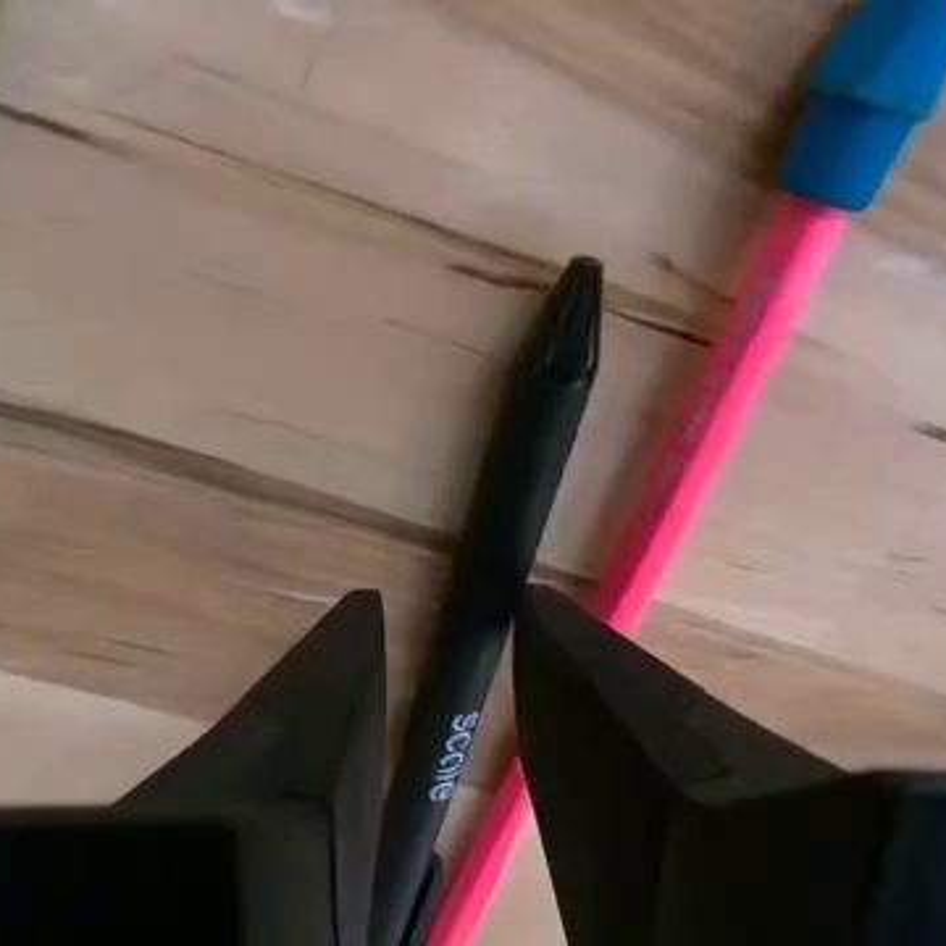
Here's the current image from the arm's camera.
Input: If a divider is placed between the thin black pen at (x=503, y=537) and the blue cap at (x=857, y=124), on which side of it in the image does the blue cap at (x=857, y=124) end up, right or left?
Output: right
Input: Suppose the camera were aimed squarely at the thin black pen at (x=503, y=537). Which way, left or right, should it pan to center the blue cap at (x=857, y=124)?
Output: right
